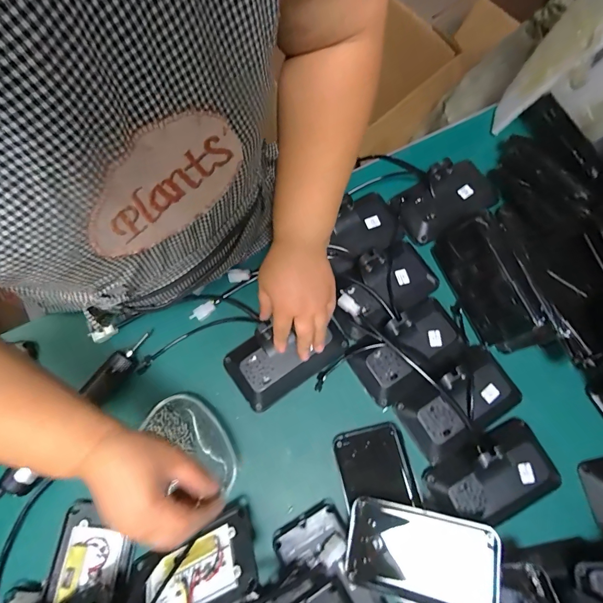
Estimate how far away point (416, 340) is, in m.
0.47
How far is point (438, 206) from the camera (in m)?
0.54
